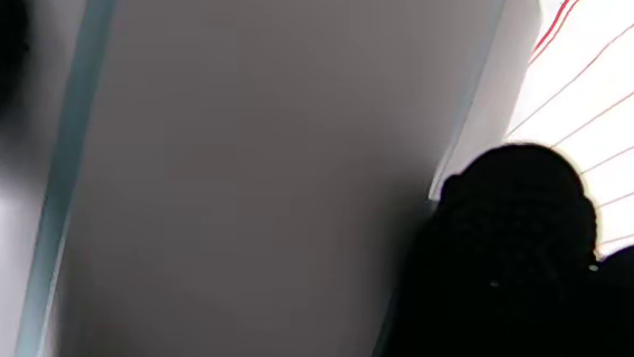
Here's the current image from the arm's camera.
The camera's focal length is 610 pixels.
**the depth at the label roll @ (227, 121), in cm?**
8.1 cm

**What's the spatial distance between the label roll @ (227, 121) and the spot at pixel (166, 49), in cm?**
1.2 cm

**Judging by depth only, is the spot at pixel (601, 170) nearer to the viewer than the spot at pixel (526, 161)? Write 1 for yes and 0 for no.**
0

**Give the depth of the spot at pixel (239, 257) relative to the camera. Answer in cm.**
8.4 cm

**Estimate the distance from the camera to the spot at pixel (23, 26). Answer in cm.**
7.8 cm

